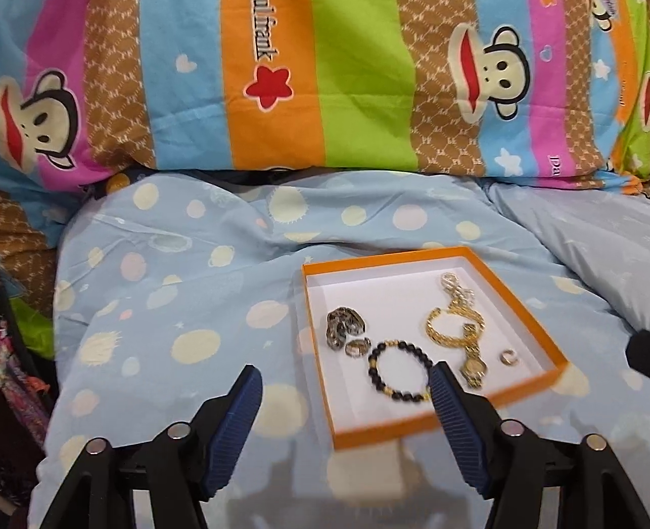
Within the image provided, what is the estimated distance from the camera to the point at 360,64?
389mm

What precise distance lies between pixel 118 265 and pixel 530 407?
0.553m

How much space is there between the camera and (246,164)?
17.02 inches

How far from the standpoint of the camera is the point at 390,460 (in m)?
0.179

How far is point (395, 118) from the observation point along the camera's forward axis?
1.452 feet

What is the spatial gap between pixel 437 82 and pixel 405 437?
47.5cm

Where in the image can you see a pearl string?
[455, 286]

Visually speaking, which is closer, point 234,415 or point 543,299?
point 234,415

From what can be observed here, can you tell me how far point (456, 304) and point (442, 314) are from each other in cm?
2.2

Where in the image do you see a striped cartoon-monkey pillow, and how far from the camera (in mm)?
(324, 68), 394 mm

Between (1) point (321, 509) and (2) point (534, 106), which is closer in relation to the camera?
(1) point (321, 509)

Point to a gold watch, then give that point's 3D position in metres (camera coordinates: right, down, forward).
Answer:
[474,369], at (0.129, 0.090, 0.236)

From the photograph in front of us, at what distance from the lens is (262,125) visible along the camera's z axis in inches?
15.77

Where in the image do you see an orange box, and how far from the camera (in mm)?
(445,253), 360 mm

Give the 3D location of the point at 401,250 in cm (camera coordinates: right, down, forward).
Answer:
(9.2, -1.8, 36.6)

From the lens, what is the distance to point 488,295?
0.314 m

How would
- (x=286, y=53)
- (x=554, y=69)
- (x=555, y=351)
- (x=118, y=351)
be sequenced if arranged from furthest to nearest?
(x=554, y=69) > (x=286, y=53) > (x=118, y=351) > (x=555, y=351)

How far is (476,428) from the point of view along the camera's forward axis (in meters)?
0.070

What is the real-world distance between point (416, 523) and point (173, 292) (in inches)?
13.83

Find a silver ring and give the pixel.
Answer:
(358, 348)

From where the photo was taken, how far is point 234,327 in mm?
304

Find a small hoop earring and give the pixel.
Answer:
(509, 358)

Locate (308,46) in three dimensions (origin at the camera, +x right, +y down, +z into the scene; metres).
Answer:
(-0.029, -0.317, 0.373)
